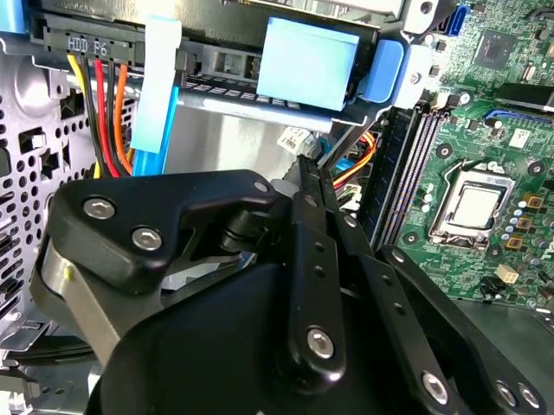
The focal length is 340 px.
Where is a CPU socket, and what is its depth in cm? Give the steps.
Pixel: (478, 194)
Edge pixels: (462, 247), (483, 164)
Apparent size = √((483 - 462)² + (247 - 164)²) = 86 px
True size ≈ 7.0 cm
Distance from the camera = focal length · true size / apparent size = 340 · 7.0 / 86 = 27.7 cm
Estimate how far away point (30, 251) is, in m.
0.157
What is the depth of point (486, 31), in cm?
21.9
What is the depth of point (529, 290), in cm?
30.3
